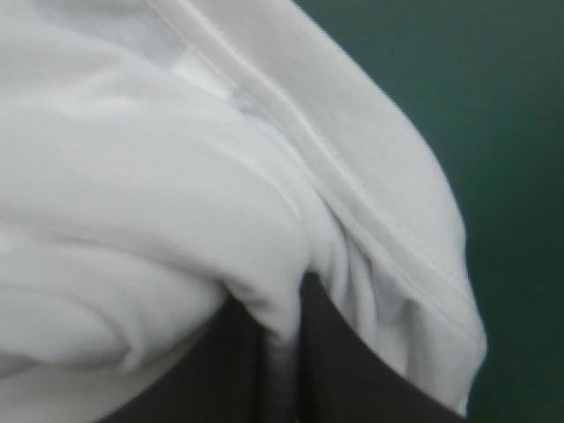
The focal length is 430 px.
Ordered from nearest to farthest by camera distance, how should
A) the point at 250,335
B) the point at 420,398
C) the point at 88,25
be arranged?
the point at 420,398 → the point at 250,335 → the point at 88,25

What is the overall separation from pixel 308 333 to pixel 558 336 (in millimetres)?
95

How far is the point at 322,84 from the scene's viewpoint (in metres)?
0.117

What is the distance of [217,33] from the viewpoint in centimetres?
11.3

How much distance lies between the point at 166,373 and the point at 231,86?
7.2 centimetres

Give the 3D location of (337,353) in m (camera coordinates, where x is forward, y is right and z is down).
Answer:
(0.078, 0.011, 0.029)

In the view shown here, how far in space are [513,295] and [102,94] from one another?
0.128 metres

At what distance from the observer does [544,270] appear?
0.130m

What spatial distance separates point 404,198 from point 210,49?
66 millimetres

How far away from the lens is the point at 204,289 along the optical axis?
102mm

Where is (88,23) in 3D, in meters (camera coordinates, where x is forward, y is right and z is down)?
(0.109, -0.047, -0.041)

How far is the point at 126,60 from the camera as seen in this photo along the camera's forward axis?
0.107 metres

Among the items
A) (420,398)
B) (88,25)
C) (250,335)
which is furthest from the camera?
(88,25)

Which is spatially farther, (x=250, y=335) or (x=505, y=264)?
(x=505, y=264)

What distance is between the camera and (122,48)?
10.7 cm

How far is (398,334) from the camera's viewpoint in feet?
0.418

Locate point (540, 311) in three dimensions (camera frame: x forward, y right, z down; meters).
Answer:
(0.133, 0.079, 0.037)

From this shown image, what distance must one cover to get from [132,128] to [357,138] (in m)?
0.059

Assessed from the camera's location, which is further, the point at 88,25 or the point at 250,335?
the point at 88,25

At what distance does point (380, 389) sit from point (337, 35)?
0.085 m

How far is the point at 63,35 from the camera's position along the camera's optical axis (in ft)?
0.343

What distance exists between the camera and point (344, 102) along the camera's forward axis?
0.118m
